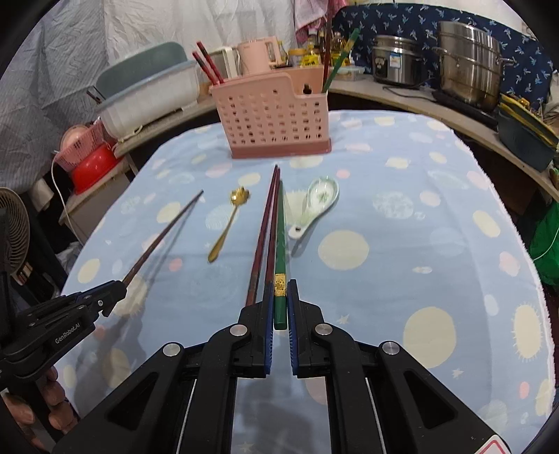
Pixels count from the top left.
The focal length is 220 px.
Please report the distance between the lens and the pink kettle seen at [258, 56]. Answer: 73.1 centimetres.
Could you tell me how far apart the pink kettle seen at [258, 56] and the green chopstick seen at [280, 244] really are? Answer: 100.6 centimetres.
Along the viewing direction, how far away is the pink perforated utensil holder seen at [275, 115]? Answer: 30.4 centimetres.
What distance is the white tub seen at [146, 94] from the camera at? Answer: 51.7 centimetres.
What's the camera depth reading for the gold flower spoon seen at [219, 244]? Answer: 24.3 centimetres.
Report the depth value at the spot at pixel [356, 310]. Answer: 16.5 centimetres.
